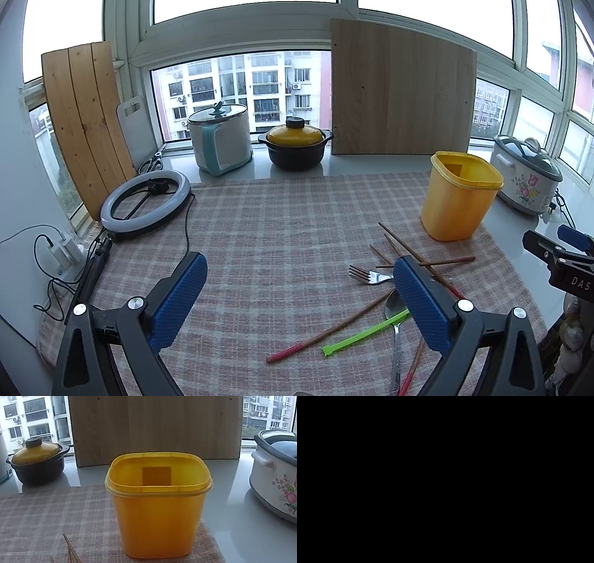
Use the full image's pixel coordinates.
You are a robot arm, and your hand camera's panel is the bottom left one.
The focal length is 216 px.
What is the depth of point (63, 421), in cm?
70.9
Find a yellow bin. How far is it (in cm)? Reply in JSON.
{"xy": [158, 514], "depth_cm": 27.9}
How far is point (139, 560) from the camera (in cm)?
34.5
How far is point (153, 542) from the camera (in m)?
0.316
